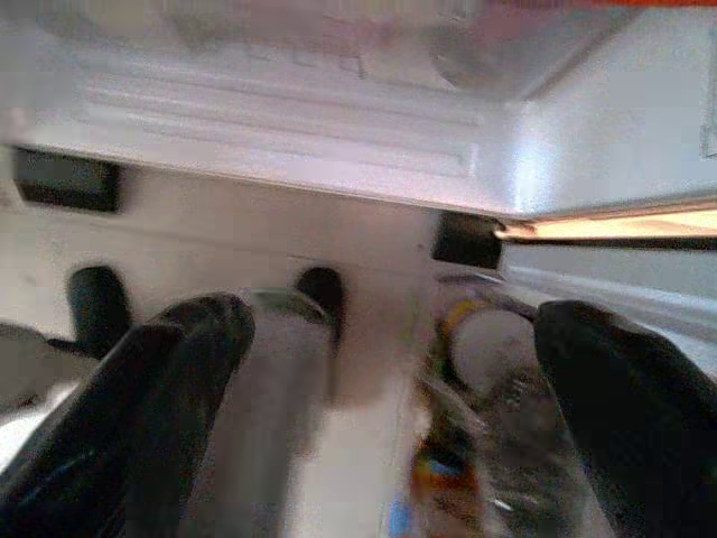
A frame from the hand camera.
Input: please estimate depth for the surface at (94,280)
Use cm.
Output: 59.4 cm
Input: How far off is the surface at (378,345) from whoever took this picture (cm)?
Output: 63.5 cm
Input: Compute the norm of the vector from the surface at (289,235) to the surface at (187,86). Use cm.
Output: 22.1 cm
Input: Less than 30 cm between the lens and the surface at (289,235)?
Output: No
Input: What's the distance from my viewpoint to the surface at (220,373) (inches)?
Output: 3.5 in
